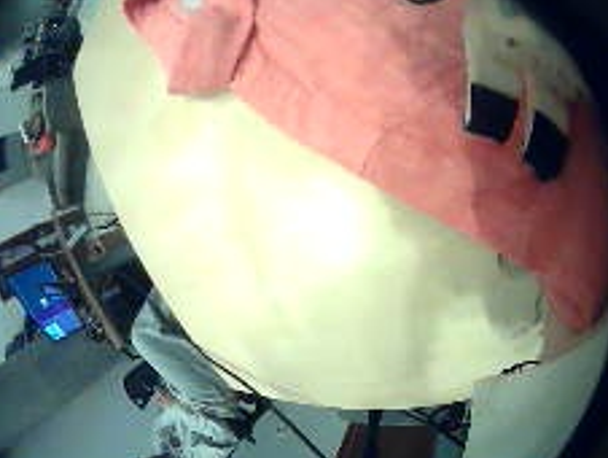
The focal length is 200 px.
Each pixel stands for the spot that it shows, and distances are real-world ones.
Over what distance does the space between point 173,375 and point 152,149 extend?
897 mm

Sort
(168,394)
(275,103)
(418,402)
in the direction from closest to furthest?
(275,103), (418,402), (168,394)

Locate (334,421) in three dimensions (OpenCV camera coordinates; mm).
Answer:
(300, 1375, 1089)

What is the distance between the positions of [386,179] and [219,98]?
11.9 cm

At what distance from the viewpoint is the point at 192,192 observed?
0.156 meters

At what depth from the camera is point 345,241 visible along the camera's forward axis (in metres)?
0.124

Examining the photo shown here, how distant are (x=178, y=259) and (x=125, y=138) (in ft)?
0.539

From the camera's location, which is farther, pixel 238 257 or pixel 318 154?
pixel 238 257

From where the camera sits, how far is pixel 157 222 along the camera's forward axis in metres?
0.192

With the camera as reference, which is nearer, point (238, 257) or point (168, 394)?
point (238, 257)

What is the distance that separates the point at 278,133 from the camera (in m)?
0.115

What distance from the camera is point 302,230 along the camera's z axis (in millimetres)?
132

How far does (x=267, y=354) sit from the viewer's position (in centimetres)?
19.8

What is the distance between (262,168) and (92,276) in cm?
104.7

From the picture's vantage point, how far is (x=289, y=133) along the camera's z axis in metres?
0.102

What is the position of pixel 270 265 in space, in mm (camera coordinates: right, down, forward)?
(-25, 28, 152)

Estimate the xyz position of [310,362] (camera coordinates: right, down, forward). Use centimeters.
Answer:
(1.1, 13.1, 17.6)

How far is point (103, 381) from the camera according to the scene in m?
0.948

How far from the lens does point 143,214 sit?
199mm

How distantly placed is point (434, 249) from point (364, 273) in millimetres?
44

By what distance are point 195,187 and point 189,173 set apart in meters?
0.013

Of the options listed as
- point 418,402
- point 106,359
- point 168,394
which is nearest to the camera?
point 418,402

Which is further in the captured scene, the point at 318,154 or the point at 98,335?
the point at 98,335
